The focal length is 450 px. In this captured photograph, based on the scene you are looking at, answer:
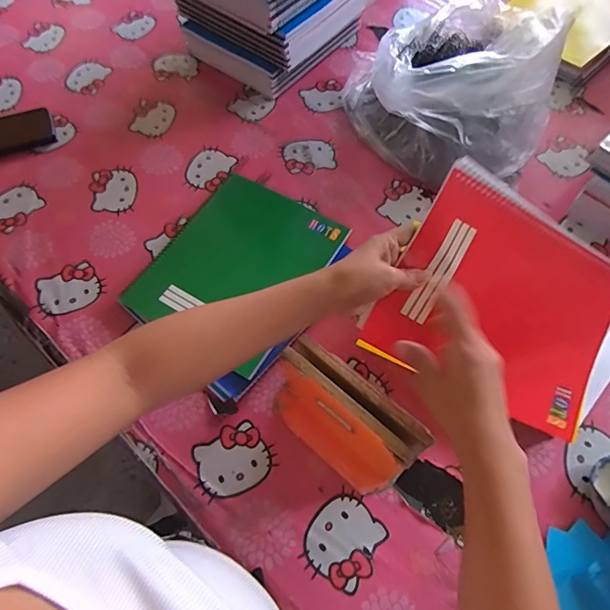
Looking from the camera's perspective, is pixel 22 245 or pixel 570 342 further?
pixel 22 245

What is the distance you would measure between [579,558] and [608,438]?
0.14 metres

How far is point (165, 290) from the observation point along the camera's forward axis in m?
0.57

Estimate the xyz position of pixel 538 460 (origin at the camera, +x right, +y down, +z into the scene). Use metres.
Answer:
(0.259, 0.172, 0.498)

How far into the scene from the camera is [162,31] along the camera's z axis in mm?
850

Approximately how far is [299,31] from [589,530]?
0.74 metres

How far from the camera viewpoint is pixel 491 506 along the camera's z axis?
13.13 inches

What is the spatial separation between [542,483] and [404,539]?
0.16 m

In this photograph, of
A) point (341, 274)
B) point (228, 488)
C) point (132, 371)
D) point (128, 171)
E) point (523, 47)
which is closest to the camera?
point (132, 371)

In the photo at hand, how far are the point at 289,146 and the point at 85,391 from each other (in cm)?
51.1

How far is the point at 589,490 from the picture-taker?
18.58 inches

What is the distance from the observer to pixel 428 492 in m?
0.48

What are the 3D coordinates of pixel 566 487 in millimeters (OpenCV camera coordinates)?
(282, 196, 484)

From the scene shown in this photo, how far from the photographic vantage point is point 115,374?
359mm

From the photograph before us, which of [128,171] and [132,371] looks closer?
[132,371]

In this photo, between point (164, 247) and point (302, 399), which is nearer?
point (302, 399)

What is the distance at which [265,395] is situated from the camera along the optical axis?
20.89 inches

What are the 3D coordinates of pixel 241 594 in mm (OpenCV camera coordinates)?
(-50, 228, 354)

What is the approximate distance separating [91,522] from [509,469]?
287 mm

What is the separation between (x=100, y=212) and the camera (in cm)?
65.7

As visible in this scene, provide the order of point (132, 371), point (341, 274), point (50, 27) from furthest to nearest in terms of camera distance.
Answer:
1. point (50, 27)
2. point (341, 274)
3. point (132, 371)

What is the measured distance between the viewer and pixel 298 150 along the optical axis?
2.333ft

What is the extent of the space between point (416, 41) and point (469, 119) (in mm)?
192
